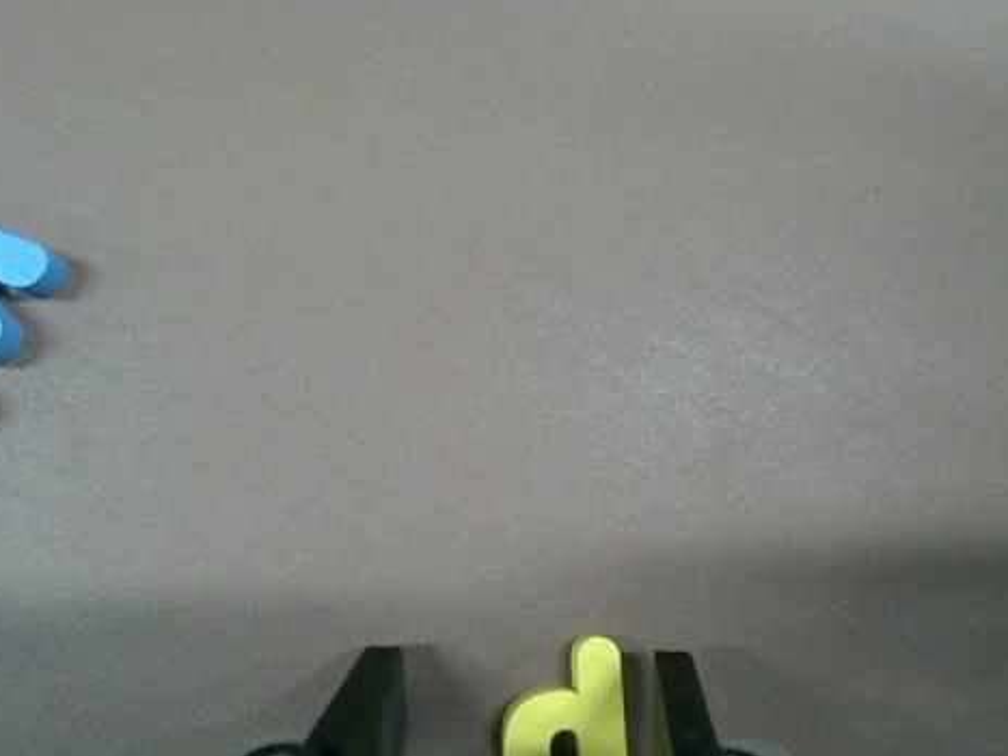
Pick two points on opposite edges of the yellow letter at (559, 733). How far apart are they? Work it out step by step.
Real span: about 2.2 cm
Edge pixels: (503, 739), (624, 728)
Span in pixels = sqrt((624 - 503)^2 + (739 - 728)^2) = 121 px
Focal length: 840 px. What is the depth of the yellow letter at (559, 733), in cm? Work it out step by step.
Distance from the camera = focal length * real span / span in pixels = 840 * 2.2 / 121 = 15.3 cm
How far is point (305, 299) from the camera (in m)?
0.166
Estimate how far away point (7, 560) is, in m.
0.152
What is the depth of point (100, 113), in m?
0.165
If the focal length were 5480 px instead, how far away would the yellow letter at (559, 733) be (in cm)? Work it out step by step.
Distance from the camera = focal length * real span / span in pixels = 5480 * 2.2 / 121 = 99.6 cm
